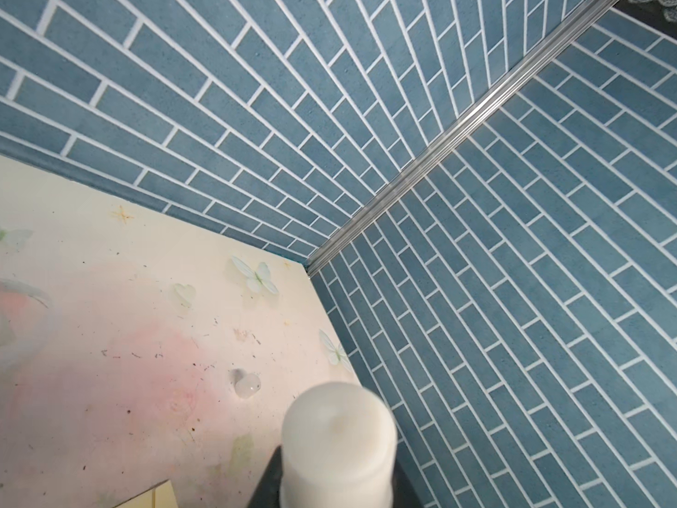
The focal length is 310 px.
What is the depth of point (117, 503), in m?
0.258
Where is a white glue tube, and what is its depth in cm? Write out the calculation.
Position in the image: (338, 426)
Edge pixels: (282, 454), (394, 458)
Span in the image = √((394 - 282)² + (458 - 454)²) = 112 px
True span ≈ 2.2 cm
Distance from the camera = focal length · true span / span in the image = 310 · 2.2 / 112 = 6.1 cm
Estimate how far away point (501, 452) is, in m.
0.597
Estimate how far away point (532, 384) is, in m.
0.587
